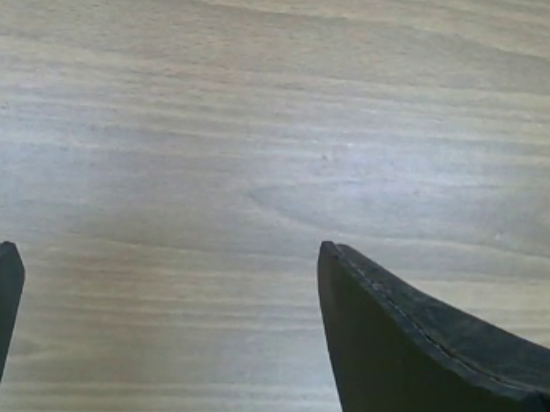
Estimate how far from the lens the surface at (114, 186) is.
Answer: The surface at (114, 186) has a depth from the camera of 247 mm.
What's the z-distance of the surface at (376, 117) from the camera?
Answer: The surface at (376, 117) lies at roughly 281 mm from the camera.
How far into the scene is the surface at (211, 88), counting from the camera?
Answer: The range from the camera to the surface at (211, 88) is 259 mm.
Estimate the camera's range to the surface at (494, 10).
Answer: The surface at (494, 10) sits 298 mm from the camera.
